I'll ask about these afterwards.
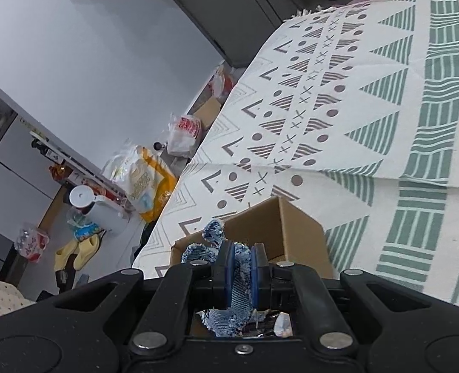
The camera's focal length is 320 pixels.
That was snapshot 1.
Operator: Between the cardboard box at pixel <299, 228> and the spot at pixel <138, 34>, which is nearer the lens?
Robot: cardboard box at pixel <299, 228>
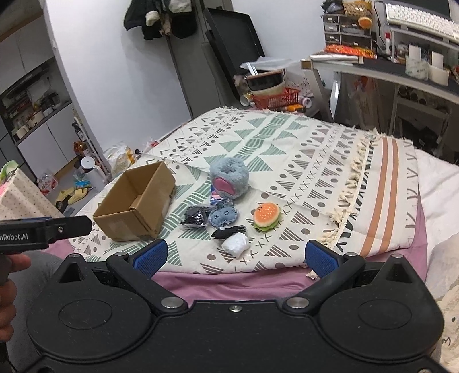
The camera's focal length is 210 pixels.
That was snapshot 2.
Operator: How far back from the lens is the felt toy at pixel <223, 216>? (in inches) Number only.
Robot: 17.8
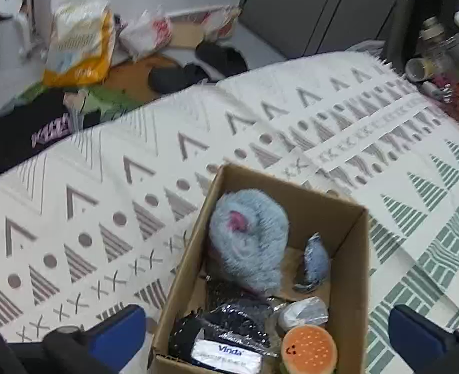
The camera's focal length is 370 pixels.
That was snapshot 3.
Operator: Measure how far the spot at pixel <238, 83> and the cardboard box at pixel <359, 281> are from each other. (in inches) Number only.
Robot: 15.7
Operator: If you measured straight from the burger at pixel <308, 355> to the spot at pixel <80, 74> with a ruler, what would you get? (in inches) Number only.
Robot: 45.6
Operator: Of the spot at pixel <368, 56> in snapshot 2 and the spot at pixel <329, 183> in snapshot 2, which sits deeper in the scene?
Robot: spot at pixel <368, 56> in snapshot 2
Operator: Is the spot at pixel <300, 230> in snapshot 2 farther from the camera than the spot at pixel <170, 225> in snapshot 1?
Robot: No
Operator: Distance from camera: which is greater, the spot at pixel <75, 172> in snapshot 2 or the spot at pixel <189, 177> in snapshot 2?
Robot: spot at pixel <75, 172> in snapshot 2
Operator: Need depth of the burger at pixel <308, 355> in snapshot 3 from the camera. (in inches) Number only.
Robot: 11.4
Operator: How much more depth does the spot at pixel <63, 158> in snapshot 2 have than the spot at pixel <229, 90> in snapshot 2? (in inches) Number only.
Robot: 39.5
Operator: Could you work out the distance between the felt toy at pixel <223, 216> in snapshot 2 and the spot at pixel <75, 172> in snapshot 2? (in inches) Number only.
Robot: 77.1
